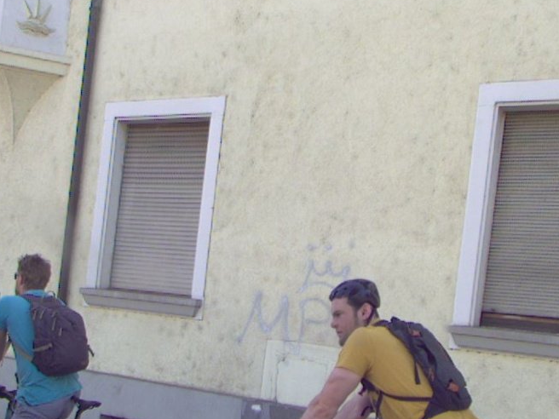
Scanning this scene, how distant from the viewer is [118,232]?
897cm

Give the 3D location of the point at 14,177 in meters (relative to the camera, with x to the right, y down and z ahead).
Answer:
(-3.02, -0.34, 9.63)

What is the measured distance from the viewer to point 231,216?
8.10m

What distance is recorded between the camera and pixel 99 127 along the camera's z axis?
30.0 ft

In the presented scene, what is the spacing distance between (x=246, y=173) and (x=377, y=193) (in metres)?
1.35

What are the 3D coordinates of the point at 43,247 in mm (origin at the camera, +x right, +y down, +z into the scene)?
(-2619, 404, 9263)

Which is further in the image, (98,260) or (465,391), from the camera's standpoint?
(98,260)

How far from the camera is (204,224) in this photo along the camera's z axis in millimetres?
8212

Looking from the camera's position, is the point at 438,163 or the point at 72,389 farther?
the point at 438,163

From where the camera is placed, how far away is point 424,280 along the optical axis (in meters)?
7.05

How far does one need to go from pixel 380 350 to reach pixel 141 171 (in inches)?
226

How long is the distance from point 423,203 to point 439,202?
0.13 m

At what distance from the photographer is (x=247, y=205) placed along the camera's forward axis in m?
8.01

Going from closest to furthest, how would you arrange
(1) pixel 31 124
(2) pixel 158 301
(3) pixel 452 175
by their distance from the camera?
(3) pixel 452 175
(2) pixel 158 301
(1) pixel 31 124

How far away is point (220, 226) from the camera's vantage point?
8121 mm

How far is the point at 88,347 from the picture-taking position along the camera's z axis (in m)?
4.96

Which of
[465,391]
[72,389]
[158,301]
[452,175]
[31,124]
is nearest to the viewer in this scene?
[465,391]

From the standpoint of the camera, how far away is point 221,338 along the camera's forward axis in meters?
7.93

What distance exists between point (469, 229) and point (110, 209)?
387 centimetres

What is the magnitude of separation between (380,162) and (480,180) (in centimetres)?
90

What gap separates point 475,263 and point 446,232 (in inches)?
14.0

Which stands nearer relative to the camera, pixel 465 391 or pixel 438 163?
pixel 465 391

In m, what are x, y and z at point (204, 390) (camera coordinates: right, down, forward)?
(-0.72, 1.66, 7.91)
